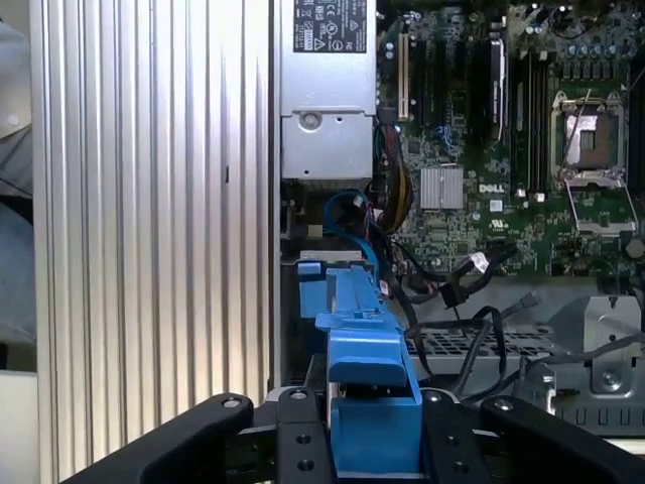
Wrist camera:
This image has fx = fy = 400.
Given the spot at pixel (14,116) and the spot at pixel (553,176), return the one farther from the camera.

The spot at pixel (14,116)

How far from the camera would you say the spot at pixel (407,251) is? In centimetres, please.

41.6 cm

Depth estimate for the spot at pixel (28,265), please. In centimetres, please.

63.5 cm

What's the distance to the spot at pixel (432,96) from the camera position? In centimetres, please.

41.0 cm

